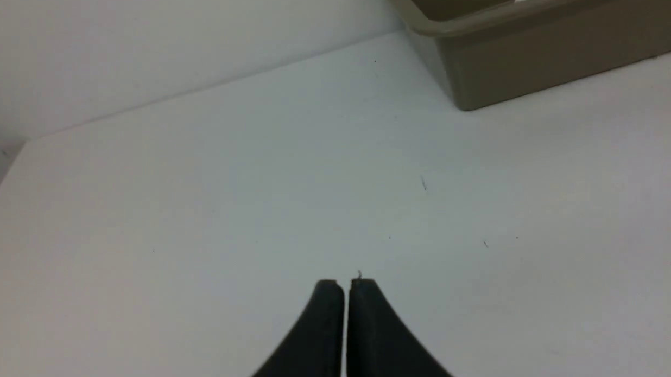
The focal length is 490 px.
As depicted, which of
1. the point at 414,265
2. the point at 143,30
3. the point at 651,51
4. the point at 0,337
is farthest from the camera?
the point at 143,30

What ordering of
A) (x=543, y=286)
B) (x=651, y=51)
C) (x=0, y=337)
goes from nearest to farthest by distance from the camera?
(x=543, y=286)
(x=0, y=337)
(x=651, y=51)

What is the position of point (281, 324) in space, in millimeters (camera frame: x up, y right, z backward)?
(-82, -33, -295)

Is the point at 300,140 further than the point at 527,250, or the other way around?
the point at 300,140

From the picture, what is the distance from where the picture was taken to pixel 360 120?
441 mm

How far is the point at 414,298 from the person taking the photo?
28.7 cm

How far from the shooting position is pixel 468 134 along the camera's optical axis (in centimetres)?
38.9

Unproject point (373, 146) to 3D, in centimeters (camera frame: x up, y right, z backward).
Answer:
(3.5, 3.1, -40.7)

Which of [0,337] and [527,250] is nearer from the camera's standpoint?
[527,250]

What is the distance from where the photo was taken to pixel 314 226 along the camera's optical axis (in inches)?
13.85

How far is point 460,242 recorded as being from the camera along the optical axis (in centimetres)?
31.1

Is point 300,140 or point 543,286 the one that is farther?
point 300,140

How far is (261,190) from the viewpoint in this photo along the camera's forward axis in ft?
1.304

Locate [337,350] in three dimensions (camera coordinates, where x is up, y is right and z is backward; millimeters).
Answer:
(-28, 0, -86)

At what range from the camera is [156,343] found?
306 millimetres

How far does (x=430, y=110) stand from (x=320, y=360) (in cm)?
37.1

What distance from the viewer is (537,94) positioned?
0.406 metres

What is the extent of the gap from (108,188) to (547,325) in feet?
1.250

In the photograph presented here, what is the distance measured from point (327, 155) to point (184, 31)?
0.763 feet

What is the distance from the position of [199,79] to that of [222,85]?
0.087 feet

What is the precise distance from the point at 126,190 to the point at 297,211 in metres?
0.177

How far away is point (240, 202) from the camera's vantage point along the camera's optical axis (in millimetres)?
393

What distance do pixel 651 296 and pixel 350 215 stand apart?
0.606 ft
